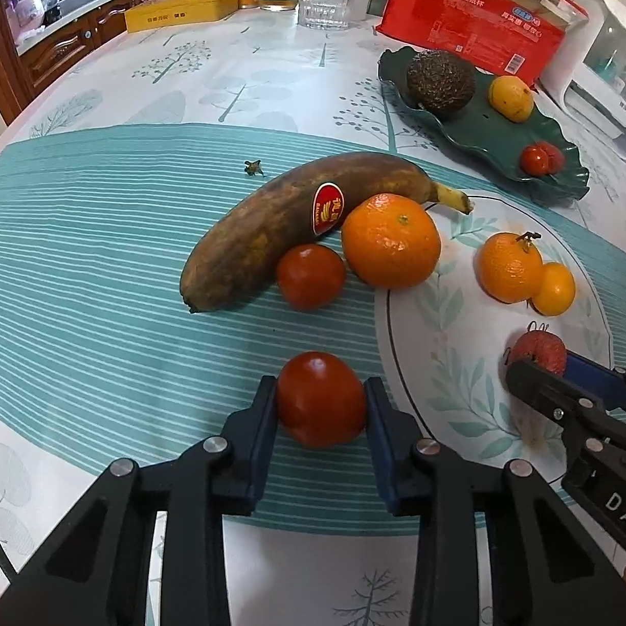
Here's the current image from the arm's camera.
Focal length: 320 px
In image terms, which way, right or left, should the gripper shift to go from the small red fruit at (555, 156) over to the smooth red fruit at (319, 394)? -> Left.
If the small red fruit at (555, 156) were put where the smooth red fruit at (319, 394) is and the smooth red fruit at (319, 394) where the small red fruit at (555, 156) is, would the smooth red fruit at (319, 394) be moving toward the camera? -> No.
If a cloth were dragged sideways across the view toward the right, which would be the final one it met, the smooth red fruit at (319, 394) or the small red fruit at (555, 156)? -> The small red fruit.
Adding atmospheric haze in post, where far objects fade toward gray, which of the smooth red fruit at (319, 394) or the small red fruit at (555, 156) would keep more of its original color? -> The smooth red fruit.
